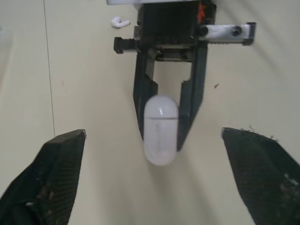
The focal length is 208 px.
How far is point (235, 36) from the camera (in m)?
0.129
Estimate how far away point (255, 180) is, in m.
0.074
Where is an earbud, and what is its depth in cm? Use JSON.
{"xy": [120, 22], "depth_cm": 32.8}
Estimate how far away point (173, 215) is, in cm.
20.1
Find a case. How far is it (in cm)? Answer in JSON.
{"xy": [158, 129], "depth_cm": 12.8}
